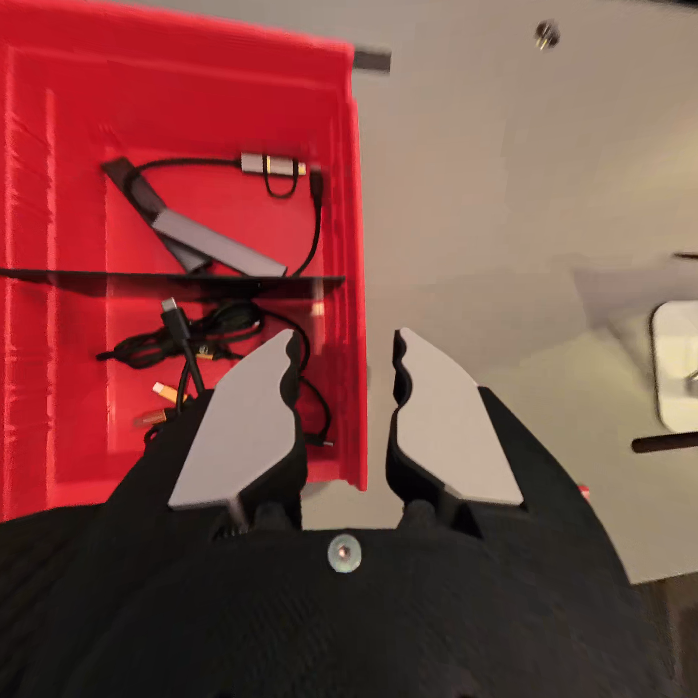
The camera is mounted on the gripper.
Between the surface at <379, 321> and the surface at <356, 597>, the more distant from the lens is the surface at <379, 321>.
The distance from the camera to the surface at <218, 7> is 272 mm.
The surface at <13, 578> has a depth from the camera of 215 mm.
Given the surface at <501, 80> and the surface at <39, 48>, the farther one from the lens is the surface at <501, 80>.
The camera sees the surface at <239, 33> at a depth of 173 mm.
